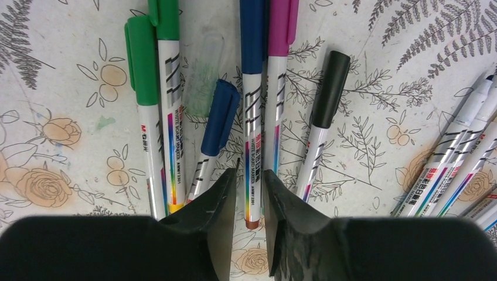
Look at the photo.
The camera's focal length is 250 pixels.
distance from fingertips to the green cap at (139,28)? Report lengths in m. Answer: 0.093 metres
How far in the gripper's pointing direction does the purple-capped pen lie beyond the fingertips? Report lengths in m. Answer: 0.039 metres
Left or right: where is the purple-capped pen relative to the jaws? Answer: Right
